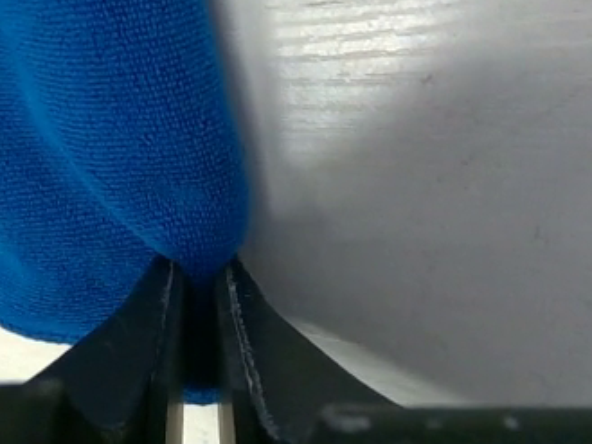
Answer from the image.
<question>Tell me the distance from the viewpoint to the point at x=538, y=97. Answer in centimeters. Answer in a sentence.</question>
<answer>The distance between the lens and the point at x=538, y=97 is 10.1 centimeters.</answer>
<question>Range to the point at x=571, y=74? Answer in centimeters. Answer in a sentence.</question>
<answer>Relative to the camera, the point at x=571, y=74 sits at a depth of 9.7 centimeters.</answer>
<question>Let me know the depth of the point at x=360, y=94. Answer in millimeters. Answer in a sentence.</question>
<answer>The point at x=360, y=94 lies at roughly 114 millimeters from the camera.</answer>
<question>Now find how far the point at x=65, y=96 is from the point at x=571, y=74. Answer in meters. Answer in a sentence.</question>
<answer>From the point at x=571, y=74 to the point at x=65, y=96 it is 0.085 meters.</answer>
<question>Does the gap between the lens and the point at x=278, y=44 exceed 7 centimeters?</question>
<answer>yes</answer>
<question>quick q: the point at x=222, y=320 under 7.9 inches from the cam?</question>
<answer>yes</answer>
